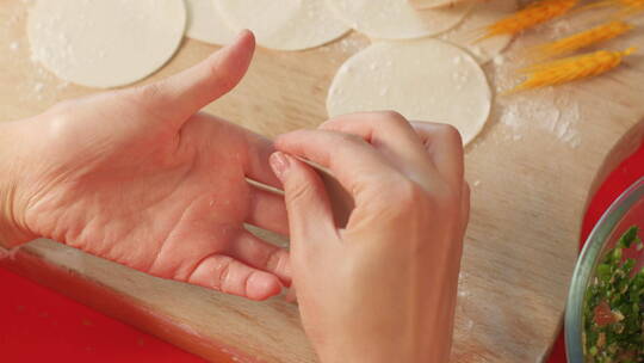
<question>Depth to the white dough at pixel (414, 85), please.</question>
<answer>Maybe 594 mm.</answer>
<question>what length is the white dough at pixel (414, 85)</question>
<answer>around 86 mm</answer>
